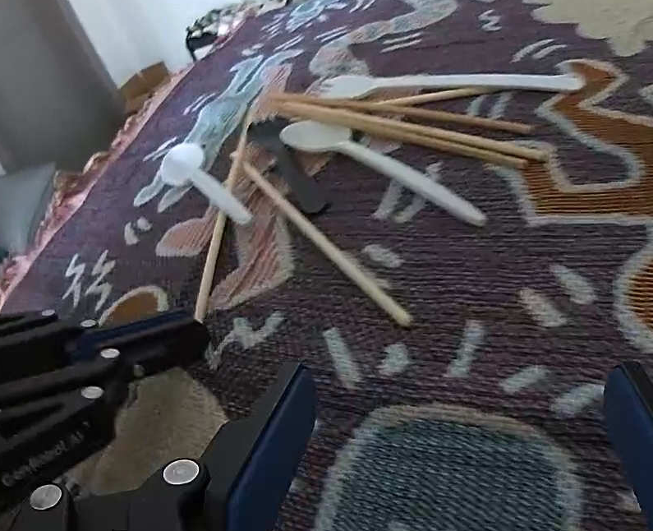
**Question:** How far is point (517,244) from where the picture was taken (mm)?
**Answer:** 182 mm

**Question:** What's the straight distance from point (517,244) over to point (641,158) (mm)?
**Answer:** 71 mm

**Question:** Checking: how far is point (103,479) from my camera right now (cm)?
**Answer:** 19.5 cm

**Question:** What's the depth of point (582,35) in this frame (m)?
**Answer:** 0.267 m

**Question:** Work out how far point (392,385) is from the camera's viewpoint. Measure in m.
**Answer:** 0.165 m

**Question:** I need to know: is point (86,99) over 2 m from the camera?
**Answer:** yes

